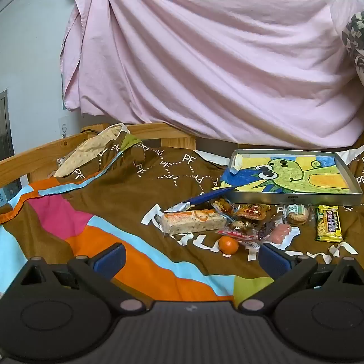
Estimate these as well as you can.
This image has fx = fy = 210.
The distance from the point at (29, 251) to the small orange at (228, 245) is 293 mm.
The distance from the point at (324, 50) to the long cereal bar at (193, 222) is 772 mm.
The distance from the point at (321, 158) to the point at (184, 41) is 596 mm.
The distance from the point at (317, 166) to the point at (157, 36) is 660 mm.
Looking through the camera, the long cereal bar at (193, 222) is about 362 mm away.
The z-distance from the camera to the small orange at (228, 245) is 308 mm.
